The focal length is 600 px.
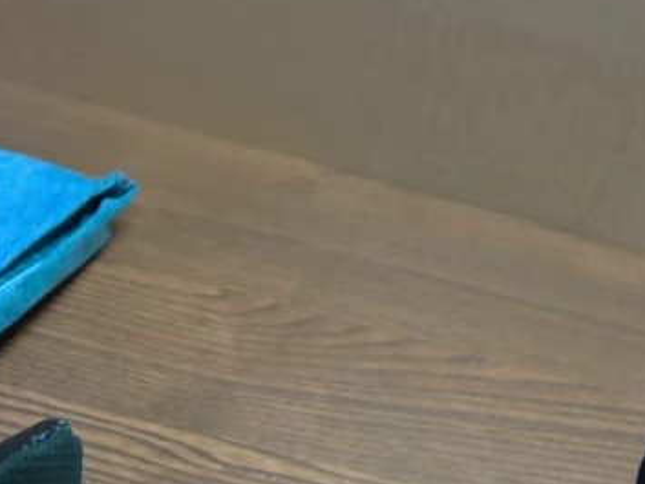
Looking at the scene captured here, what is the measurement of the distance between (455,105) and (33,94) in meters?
0.419

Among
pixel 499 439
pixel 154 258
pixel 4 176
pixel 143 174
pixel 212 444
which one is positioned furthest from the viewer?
pixel 143 174

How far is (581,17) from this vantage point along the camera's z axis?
0.522 metres

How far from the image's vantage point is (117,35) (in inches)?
23.30

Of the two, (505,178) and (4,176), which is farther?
(505,178)

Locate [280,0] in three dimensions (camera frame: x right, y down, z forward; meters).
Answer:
(-0.038, -0.223, 0.555)

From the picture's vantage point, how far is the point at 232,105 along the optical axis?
0.607m

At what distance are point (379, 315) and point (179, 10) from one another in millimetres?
357

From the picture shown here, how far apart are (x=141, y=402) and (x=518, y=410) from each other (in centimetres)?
22.2

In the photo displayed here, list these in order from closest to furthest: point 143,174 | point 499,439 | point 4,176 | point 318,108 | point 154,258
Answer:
point 499,439
point 4,176
point 154,258
point 143,174
point 318,108

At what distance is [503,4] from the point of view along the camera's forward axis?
1.730 ft

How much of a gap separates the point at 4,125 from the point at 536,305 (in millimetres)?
483

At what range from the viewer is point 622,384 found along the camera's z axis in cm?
40.7

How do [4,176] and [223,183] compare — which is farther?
[223,183]

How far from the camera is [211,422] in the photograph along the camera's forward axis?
30.7cm

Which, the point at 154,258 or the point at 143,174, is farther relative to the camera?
the point at 143,174

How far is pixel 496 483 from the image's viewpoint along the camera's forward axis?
311mm

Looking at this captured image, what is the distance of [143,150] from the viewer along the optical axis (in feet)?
1.830

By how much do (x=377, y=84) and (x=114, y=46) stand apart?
0.855 feet

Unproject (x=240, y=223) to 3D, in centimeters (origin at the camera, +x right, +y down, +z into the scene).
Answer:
(-6.5, -1.5, 48.3)

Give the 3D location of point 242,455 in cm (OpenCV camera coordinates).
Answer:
(-3.9, 10.5, 29.4)

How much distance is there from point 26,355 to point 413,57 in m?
0.413

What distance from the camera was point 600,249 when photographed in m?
0.592
